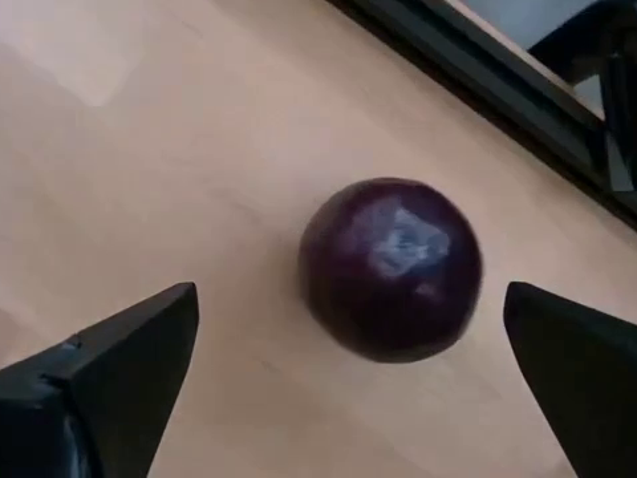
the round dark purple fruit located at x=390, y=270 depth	5.5 inches.
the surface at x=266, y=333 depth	7.4 inches.
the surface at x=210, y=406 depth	7.3 inches.
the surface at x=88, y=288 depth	7.3 inches.
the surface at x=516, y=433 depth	7.5 inches.
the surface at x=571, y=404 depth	3.3 inches.
